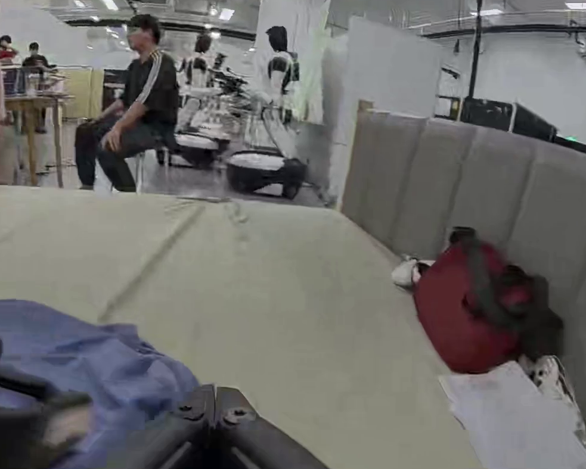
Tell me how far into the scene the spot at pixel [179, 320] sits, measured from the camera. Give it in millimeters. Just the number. 435
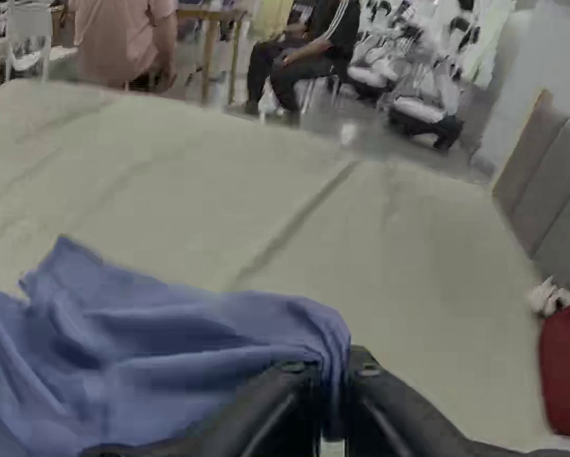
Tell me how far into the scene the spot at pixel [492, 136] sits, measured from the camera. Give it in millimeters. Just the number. 2315
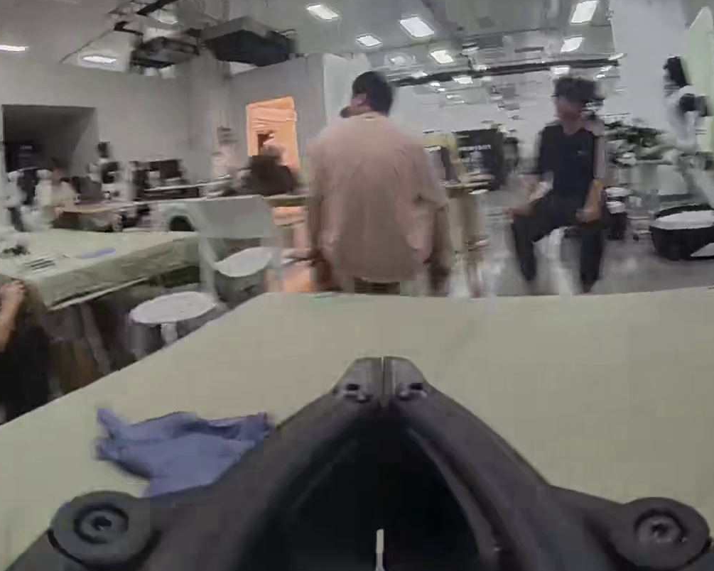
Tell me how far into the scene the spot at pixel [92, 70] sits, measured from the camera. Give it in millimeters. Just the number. 5449
